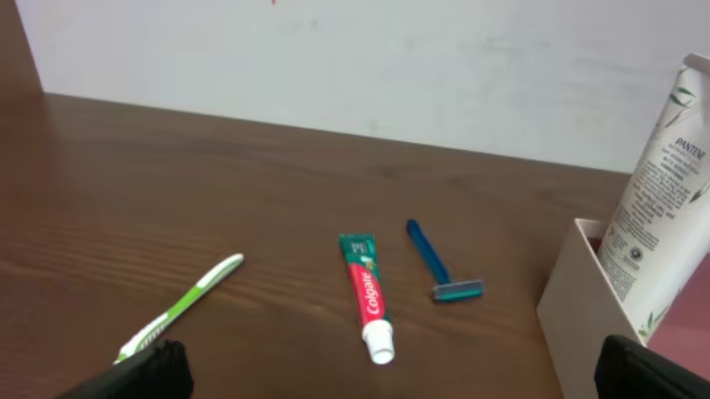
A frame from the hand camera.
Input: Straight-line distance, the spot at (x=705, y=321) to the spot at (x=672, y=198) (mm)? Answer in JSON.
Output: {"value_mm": 177}
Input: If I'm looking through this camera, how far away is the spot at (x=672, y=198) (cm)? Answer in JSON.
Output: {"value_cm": 22.0}
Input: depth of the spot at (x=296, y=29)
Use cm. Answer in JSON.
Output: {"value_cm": 56.5}
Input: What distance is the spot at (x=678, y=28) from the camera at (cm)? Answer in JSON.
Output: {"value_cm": 48.4}
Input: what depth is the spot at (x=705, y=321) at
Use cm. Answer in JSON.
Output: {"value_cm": 32.0}
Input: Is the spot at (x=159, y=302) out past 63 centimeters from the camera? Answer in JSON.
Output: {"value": false}
